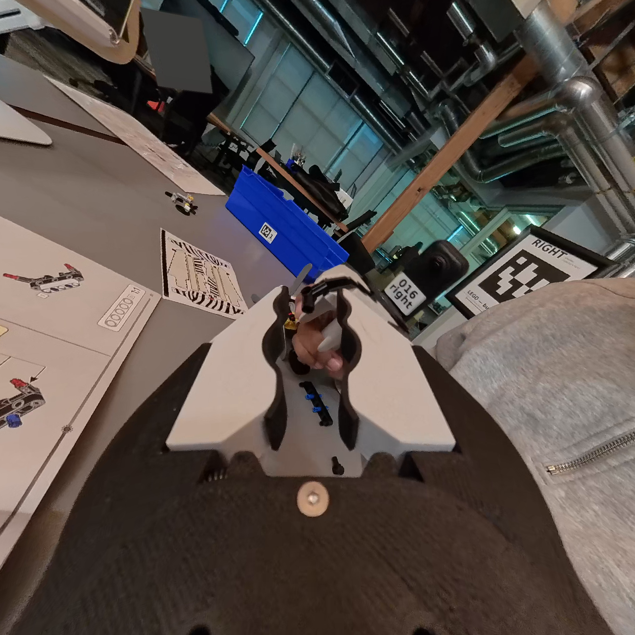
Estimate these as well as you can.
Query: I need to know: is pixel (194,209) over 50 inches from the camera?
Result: no
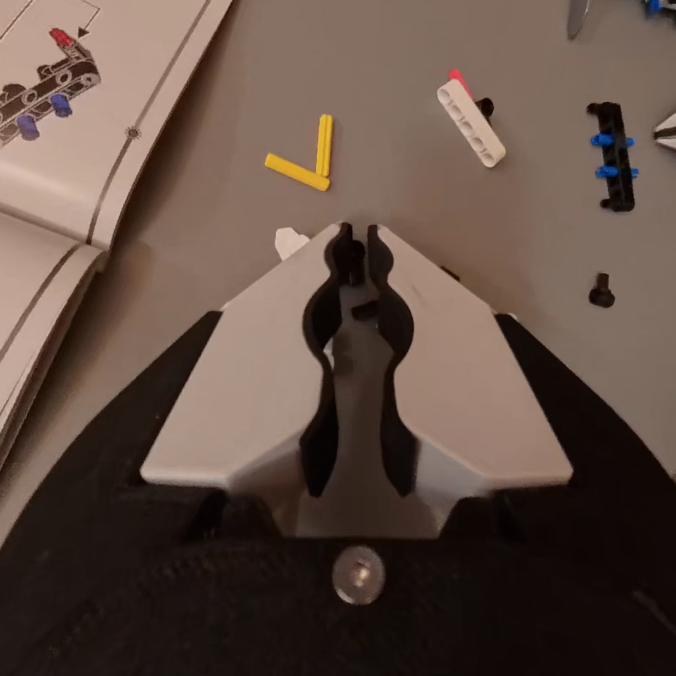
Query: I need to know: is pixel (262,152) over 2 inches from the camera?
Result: yes
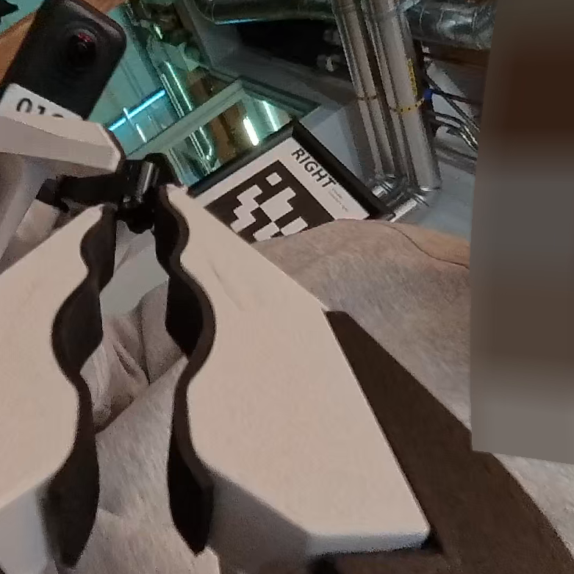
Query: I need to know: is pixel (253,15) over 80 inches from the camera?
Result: yes
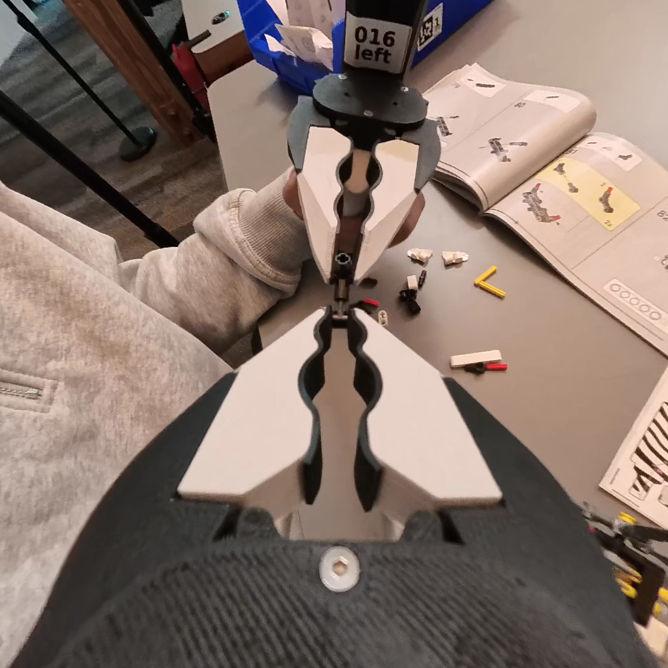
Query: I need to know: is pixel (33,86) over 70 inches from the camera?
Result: yes
